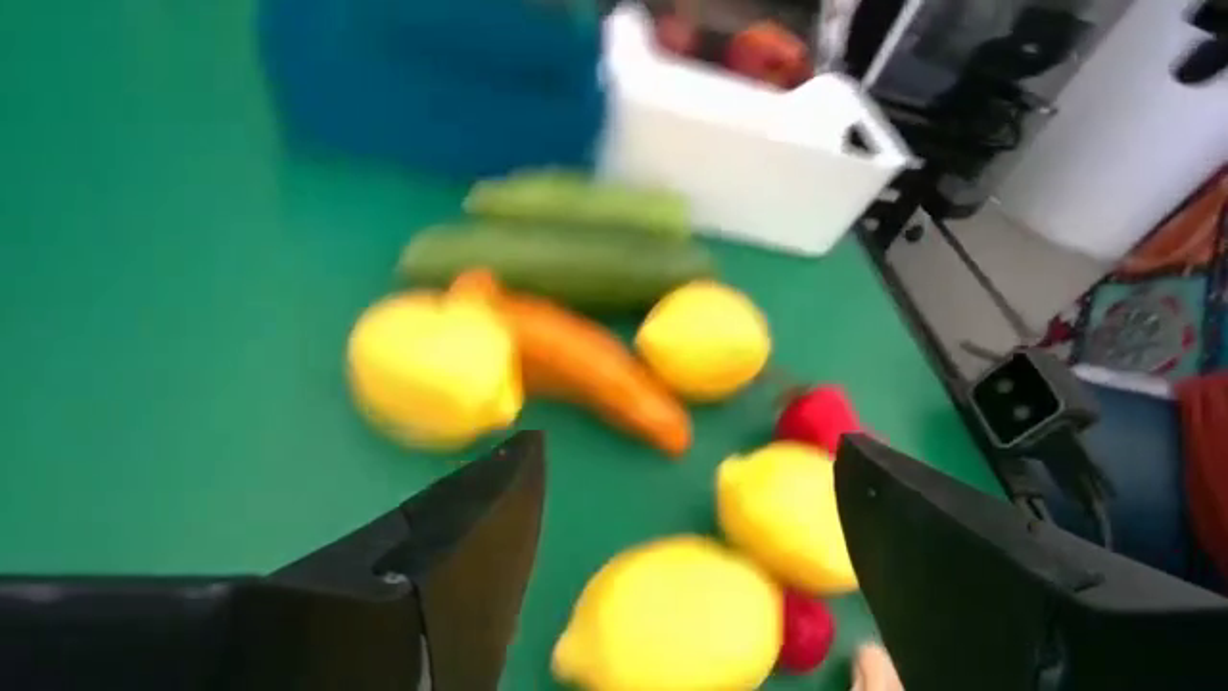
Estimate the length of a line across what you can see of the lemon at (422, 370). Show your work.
Actual size ≈ 5.9 cm
Opposite edges: (350, 370), (517, 370)
Size in the image = 517 - 350 = 167 px
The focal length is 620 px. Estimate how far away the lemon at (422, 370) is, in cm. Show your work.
Depth = focal length · actual size / size in the image = 620 · 5.9 / 167 = 21.9 cm
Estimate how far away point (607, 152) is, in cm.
36.7
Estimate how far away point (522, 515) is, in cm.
9.0
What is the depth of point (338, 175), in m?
0.333
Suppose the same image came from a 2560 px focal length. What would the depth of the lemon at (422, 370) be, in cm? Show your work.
Depth = focal length · actual size / size in the image = 2560 · 5.9 / 167 = 90.4 cm
